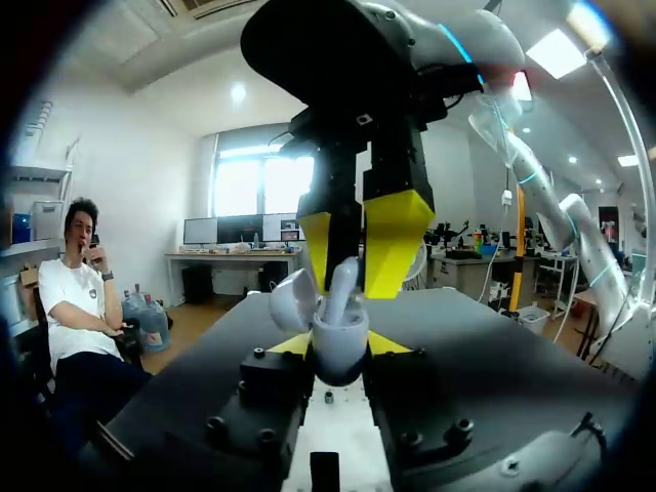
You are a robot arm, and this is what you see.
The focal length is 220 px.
quick q: pixel 214,401 farther from cam than pixel 219,226? (yes/no) -> No
How far does pixel 212,208 lie from the point of view of this shot? -> About 2.77 meters
At what distance from the camera does pixel 254,209 appear? -> About 2.84 meters
Using depth, how far is pixel 219,226 from pixel 214,401? -> About 2.63 meters
